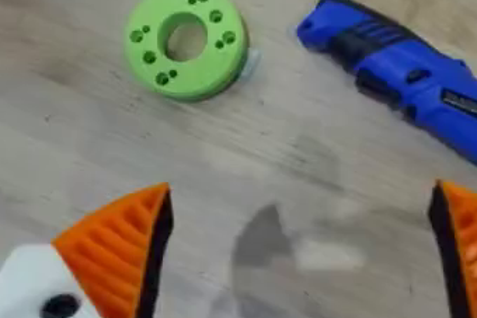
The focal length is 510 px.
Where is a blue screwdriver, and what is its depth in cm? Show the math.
Position in the image: (438, 90)
Endpoints: (426, 133), (469, 68)
Apparent size = √((469 - 426)² + (133 - 68)²) = 78 px
Actual size ≈ 5.2 cm
Depth = focal length × actual size / apparent size = 510 × 5.2 / 78 = 34.0 cm
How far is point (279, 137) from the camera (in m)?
0.387
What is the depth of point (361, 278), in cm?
37.5
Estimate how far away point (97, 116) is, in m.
0.396
